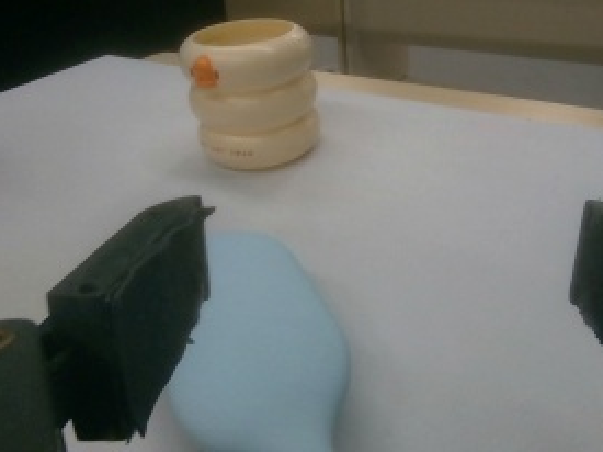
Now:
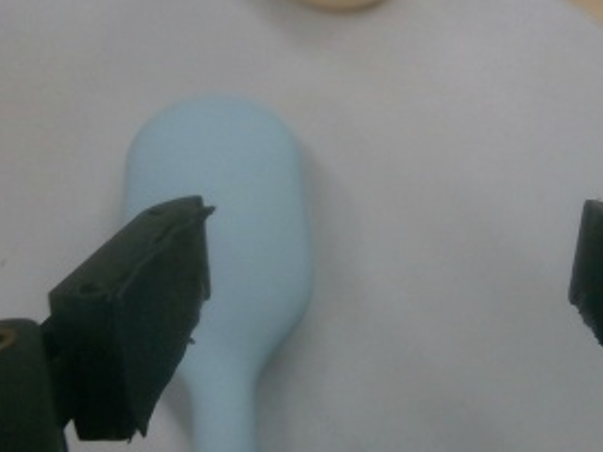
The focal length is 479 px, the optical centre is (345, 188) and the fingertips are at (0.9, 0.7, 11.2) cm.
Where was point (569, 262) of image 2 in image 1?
[567, 265]
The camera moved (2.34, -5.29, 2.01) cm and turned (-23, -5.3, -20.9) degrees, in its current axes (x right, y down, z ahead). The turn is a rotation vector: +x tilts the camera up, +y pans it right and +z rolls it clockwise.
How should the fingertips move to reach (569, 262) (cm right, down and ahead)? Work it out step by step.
Same point in image 1: (567, 265)
Lens distortion: small
Corrected for the turn = (567, 265) rotated by (23, 5.3, 20.9) degrees = (610, 159)
Disparity in y = 159 - 262 = -103 px
Pixels from centre = 159 - 188 = -29 px
Depth = (focal length * move down - pixels from centre * move ahead) / disparity = (479 * (-5.29) - (-29) * 2.01) / (-103) = (-2533.91 - (-58.29)) / (-103) = -2475.62 / (-103) = 24.0 cm
Right of the camera = (x - centre x) * depth / focal length = (569 - 345) * 24.0 / 479 = 11.2 cm
Down from the camera = (y - centre y) * depth / focal length = (262 - 188) * 24.0 / 479 = 3.7 cm
From the fingertips = (right, down, depth) - fingertips = (11.2, 3.7, 24.0) - (0.9, 0.7, 11.2) = (10.3, 3.0, 12.8) cm
Between the fingers? no
